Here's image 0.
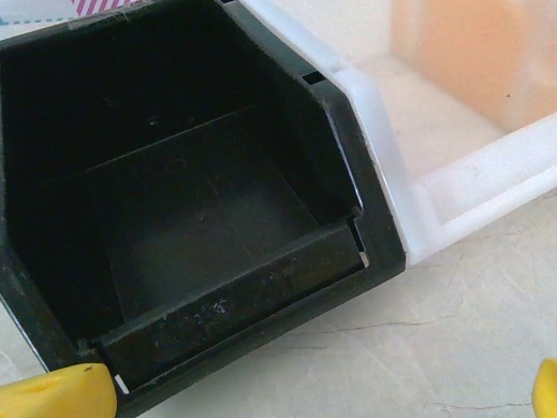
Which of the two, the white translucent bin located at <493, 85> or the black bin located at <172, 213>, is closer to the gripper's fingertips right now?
The black bin
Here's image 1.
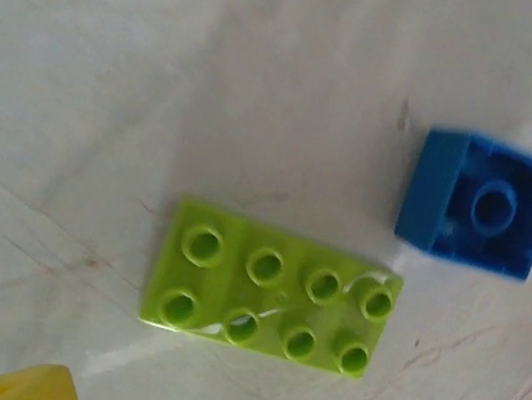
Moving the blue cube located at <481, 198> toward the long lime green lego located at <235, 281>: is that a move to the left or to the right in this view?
Left
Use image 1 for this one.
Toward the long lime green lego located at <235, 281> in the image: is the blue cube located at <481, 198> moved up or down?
Down
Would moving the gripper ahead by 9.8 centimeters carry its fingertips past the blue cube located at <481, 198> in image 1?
Yes
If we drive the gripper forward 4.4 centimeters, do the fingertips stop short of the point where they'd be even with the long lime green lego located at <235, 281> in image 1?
No
